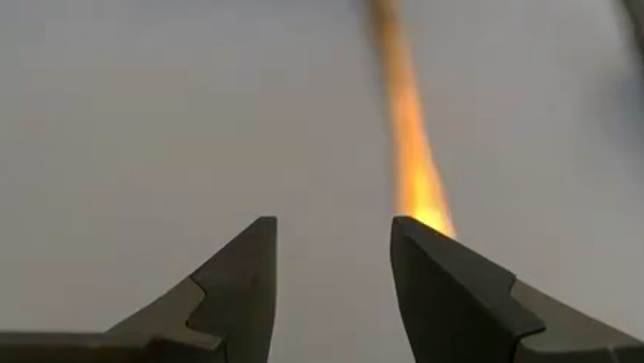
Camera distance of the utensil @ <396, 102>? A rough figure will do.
approx. 19 cm
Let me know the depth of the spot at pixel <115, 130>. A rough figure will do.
approx. 16 cm
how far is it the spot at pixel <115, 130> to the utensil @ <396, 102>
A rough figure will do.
approx. 11 cm
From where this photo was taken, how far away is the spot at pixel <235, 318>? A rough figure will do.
approx. 6 cm
